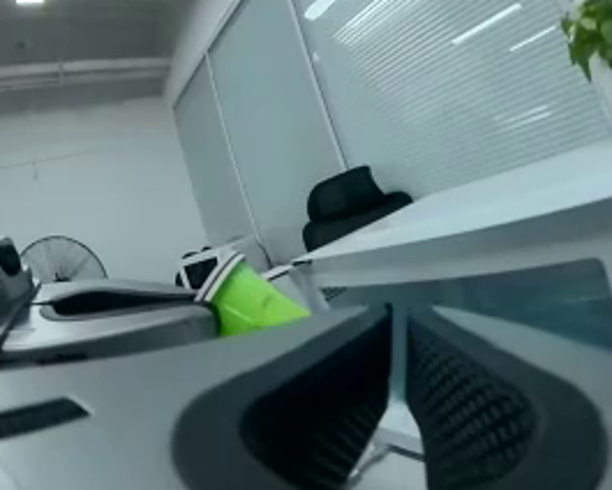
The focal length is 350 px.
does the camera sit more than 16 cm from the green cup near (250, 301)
yep
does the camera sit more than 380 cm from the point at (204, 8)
nope
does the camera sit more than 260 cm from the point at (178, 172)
yep
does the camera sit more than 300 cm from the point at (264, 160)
nope
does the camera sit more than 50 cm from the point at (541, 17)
yep
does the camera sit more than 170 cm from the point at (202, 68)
yep
